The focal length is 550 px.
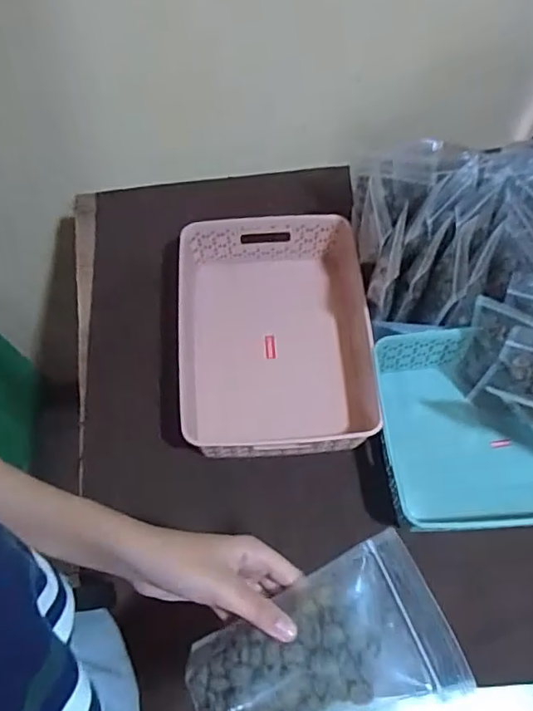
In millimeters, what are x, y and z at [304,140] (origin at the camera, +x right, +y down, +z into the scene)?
(75, -421, 1128)

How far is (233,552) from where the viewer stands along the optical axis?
1.206 feet

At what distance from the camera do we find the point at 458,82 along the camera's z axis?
995 mm

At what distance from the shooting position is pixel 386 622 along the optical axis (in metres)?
0.343

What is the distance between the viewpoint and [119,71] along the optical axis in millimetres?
938

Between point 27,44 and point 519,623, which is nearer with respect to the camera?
point 519,623

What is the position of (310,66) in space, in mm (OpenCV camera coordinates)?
(76, -490, 981)

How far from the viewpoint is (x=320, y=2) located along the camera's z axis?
853mm

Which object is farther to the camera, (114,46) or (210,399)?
(114,46)

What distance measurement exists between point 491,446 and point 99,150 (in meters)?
0.858

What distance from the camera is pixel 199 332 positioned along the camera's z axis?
74.7 cm

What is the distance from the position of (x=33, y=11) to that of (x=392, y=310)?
645mm

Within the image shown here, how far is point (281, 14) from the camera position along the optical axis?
0.877 metres

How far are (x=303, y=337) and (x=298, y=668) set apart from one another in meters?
0.468

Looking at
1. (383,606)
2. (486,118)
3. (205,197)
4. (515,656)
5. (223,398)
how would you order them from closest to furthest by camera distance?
(383,606), (515,656), (223,398), (205,197), (486,118)

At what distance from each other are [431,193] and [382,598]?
48.7cm

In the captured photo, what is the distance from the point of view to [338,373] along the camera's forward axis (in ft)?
2.369

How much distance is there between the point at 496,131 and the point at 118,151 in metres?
0.706

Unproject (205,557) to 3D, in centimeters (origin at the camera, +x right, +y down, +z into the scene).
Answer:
(-4.0, 13.4, 35.5)

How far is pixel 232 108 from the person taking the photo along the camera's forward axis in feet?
3.476

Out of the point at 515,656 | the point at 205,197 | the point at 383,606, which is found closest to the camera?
the point at 383,606

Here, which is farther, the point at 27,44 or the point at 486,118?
the point at 486,118

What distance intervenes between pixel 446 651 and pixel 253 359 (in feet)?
1.519
